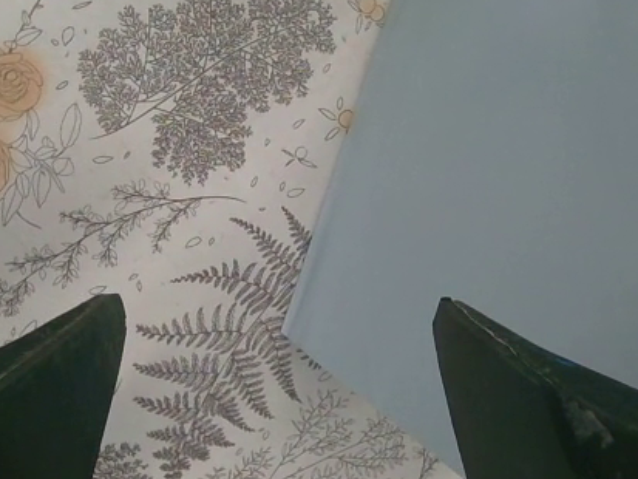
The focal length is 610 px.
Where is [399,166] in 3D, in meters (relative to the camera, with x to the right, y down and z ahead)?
(0.036, -0.033, 0.278)

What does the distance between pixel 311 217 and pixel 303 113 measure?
0.055 metres

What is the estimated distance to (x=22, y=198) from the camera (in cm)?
26.7

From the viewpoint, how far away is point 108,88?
0.275 metres

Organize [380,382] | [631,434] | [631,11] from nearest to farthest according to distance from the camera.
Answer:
[631,434] < [631,11] < [380,382]

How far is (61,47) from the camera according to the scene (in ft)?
0.867

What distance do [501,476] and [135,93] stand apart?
23.7 centimetres

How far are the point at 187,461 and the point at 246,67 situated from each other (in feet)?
0.679

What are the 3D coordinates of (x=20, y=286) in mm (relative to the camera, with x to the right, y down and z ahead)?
(-138, 22, 272)

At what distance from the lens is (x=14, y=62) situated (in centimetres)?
25.8

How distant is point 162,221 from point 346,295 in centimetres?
9.7

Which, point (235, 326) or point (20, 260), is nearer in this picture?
point (20, 260)

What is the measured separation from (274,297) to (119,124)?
4.66 inches

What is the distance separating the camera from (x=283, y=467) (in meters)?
0.342

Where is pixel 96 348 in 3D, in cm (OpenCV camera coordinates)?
(-4.8, 2.3, 12.8)

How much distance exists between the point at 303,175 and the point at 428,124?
0.262ft

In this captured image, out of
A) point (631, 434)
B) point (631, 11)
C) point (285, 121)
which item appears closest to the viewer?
point (631, 434)

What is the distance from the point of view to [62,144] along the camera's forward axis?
0.888ft

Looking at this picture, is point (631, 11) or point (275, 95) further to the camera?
point (275, 95)

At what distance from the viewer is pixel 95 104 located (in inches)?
10.78

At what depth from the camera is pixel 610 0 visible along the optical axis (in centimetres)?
19.5

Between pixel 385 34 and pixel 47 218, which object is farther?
pixel 385 34

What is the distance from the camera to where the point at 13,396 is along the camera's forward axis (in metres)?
0.088
